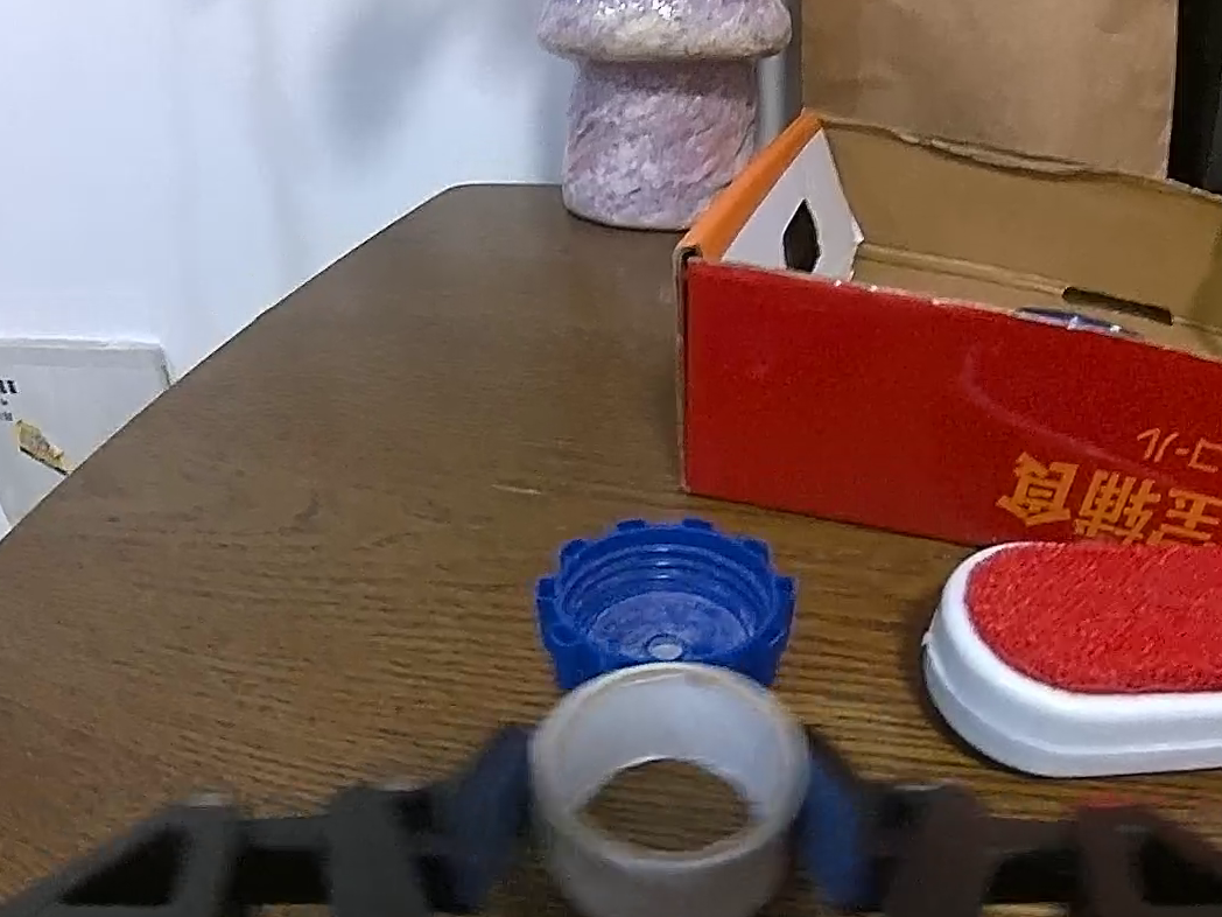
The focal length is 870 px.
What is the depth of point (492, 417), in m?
0.282
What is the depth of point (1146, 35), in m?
0.343
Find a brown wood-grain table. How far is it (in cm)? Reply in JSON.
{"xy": [293, 503], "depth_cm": 24.5}
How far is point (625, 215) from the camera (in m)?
0.436
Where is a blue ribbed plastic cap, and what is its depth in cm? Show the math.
Position in the image: (667, 613)
Opposite edges: (534, 606), (795, 601)
Size in pixels = √((795 - 534)² + (606 - 601)²) = 261 px
True size ≈ 5.4 cm
Depth = focal length × true size / size in pixels = 870 × 5.4 / 261 = 18.0 cm
